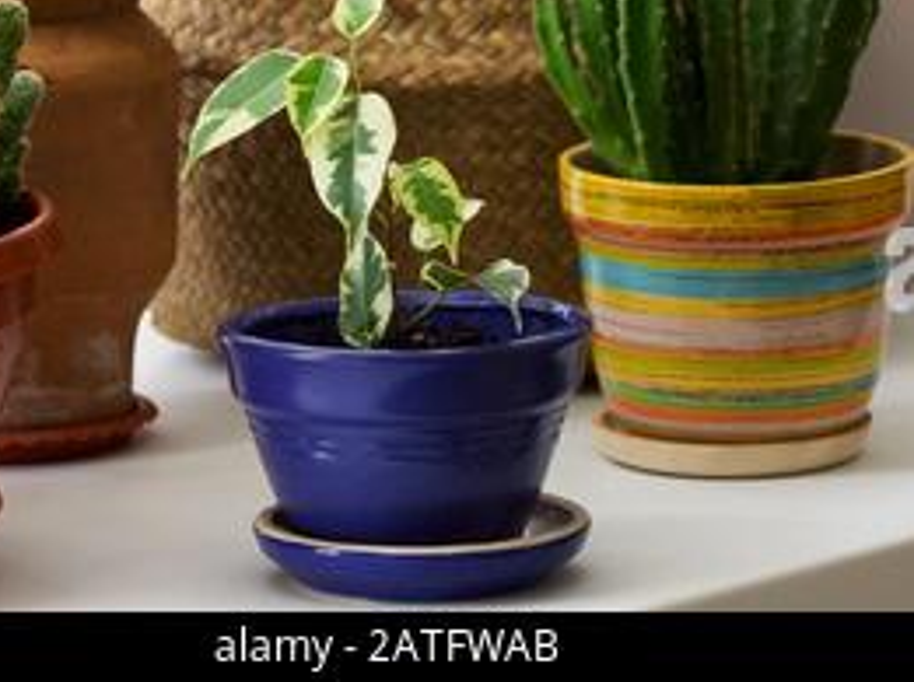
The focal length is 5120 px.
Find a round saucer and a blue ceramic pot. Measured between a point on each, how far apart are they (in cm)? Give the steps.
Round saucer: pixel (428, 561), depth ≈ 160.3 cm
Blue ceramic pot: pixel (407, 417), depth ≈ 160.0 cm
Gap in the image plane ≈ 4.6 cm
Depth gap = 160.3 − 160.0 = 0.3 cm
Total distance = √(gap in the image plane² + depth gap²) = √(4.6² + 0.3²) = 4.6 cm
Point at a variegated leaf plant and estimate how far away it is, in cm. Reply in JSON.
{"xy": [358, 176], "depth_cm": 163.7}
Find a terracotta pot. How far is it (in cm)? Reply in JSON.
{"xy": [89, 201], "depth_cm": 176.7}
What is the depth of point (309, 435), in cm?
161.6
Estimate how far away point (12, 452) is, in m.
1.77
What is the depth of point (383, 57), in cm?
184.1
